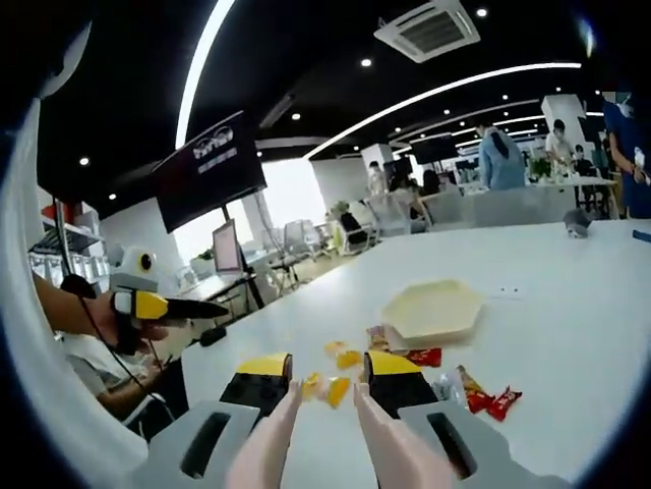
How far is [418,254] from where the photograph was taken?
2.620ft

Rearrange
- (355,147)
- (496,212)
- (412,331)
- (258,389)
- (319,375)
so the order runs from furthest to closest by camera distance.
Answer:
1. (355,147)
2. (496,212)
3. (412,331)
4. (319,375)
5. (258,389)

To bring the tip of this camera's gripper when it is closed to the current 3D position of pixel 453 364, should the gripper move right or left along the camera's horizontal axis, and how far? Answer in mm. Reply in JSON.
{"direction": "right", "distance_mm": 175}

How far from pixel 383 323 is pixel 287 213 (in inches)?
199.90

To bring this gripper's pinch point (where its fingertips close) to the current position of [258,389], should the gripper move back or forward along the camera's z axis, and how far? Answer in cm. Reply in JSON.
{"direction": "back", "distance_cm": 6.3}

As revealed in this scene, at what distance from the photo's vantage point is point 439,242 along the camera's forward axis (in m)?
0.837

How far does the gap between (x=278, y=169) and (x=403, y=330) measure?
5510 millimetres

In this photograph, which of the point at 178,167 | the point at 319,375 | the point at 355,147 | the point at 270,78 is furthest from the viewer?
the point at 355,147

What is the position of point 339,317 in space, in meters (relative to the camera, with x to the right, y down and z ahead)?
(0.024, 0.163, 0.525)

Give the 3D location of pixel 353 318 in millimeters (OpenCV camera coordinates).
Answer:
(57, 157, 498)

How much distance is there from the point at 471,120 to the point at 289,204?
5.790 m

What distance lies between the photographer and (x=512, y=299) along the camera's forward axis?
319 millimetres

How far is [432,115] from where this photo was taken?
4257mm

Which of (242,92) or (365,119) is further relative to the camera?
(365,119)

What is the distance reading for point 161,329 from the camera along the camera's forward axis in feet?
0.684

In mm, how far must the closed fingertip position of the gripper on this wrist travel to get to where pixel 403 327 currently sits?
281

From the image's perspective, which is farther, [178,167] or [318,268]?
[318,268]

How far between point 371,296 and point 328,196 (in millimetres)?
5192

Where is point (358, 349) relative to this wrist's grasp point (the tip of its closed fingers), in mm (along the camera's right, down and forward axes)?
(43, 129, 248)

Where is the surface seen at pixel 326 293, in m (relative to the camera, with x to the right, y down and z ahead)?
(-0.012, 0.137, 0.704)

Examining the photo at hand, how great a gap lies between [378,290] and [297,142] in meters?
4.708

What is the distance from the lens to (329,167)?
558.0cm

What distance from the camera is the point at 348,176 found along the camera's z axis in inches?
229.82

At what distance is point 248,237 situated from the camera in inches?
184.79

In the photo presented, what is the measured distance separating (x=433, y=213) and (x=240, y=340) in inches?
74.06

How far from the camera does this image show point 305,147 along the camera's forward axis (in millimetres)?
5141

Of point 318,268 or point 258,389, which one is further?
point 318,268
